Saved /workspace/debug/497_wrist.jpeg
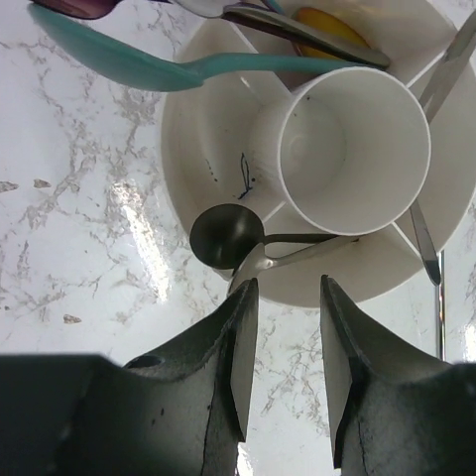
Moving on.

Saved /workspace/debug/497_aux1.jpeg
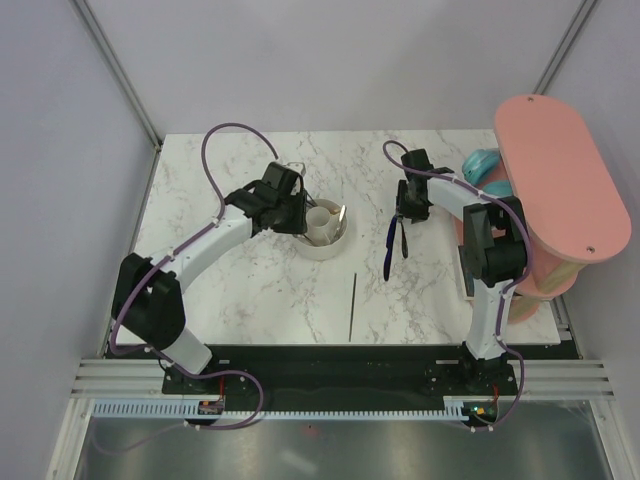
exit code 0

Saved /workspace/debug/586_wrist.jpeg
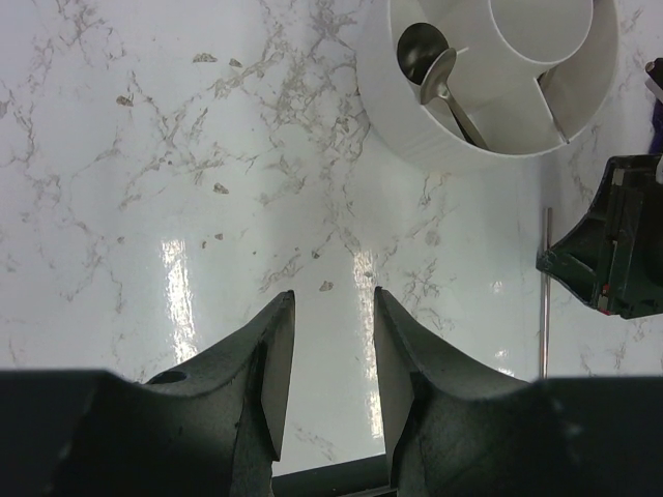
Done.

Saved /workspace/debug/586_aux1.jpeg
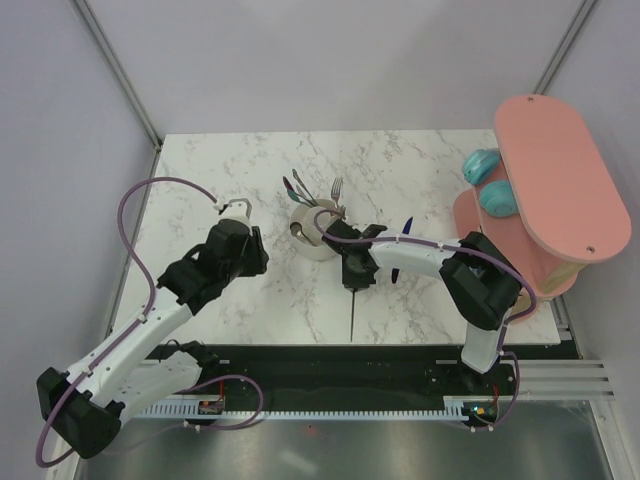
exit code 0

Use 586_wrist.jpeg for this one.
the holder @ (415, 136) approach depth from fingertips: 5.2 inches
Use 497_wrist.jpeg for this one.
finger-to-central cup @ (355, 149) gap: 4.3 inches
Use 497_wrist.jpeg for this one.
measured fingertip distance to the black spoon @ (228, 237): 1.2 inches
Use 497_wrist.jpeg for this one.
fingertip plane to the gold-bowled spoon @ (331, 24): 5.0 inches
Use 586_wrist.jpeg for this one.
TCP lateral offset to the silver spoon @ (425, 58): 1.9 inches right
